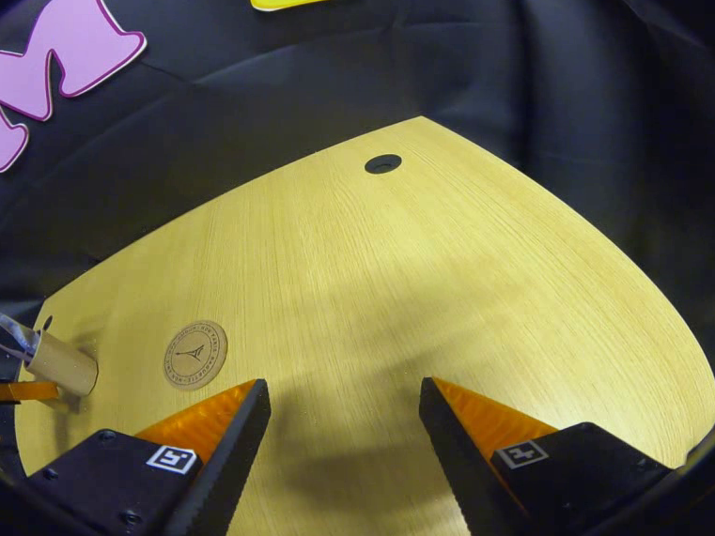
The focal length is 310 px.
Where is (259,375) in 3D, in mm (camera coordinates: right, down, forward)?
(-83, 107, 238)

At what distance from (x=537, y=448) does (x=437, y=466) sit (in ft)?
0.387

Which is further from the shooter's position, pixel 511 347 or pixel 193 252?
pixel 193 252

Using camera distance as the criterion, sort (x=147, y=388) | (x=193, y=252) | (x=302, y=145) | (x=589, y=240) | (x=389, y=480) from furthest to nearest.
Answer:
1. (x=302, y=145)
2. (x=193, y=252)
3. (x=147, y=388)
4. (x=589, y=240)
5. (x=389, y=480)

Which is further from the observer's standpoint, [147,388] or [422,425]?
[147,388]

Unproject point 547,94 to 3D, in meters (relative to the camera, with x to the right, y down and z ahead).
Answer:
(0.322, -0.313, 0.340)

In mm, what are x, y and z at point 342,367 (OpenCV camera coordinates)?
(-11, 89, 225)

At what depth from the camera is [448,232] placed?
0.287 metres

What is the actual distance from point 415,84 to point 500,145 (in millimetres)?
205

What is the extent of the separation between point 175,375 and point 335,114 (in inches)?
18.57

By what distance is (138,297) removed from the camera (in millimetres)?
368

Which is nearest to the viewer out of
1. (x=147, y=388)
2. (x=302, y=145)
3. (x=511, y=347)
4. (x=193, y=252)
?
(x=511, y=347)

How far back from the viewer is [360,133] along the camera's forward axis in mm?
473

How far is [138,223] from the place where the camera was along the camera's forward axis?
463 mm

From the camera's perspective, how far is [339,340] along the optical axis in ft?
0.795

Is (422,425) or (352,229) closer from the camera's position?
(422,425)

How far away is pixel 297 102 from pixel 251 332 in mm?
375

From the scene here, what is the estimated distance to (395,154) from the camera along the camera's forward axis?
16.12 inches

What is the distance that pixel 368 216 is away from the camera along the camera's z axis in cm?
33.6

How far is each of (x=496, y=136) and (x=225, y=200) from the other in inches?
20.17

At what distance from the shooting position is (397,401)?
0.638 ft

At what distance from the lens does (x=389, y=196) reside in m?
0.349

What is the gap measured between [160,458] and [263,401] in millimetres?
78
